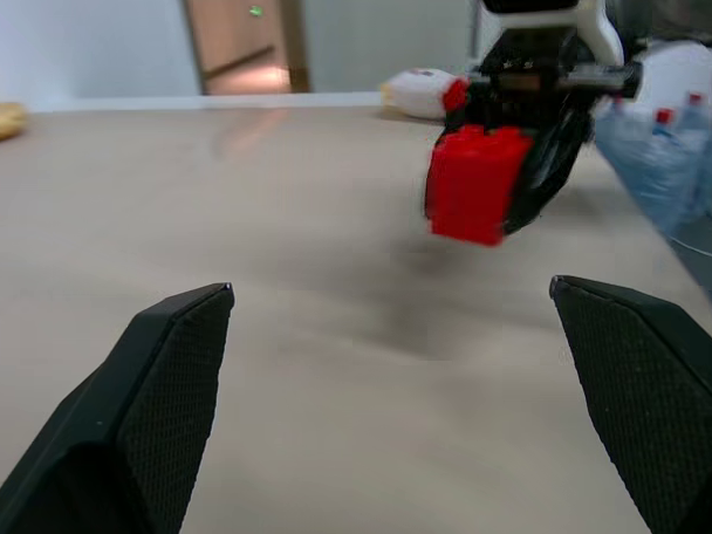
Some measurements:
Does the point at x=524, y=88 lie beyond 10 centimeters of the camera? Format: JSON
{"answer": true}

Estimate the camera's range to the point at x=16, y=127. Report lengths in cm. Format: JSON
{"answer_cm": 63.2}

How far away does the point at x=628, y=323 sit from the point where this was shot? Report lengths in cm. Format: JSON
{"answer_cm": 7.6}

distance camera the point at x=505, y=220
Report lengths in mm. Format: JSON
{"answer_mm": 188}

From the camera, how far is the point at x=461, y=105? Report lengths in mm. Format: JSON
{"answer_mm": 233}

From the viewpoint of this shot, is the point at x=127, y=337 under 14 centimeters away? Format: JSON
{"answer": true}

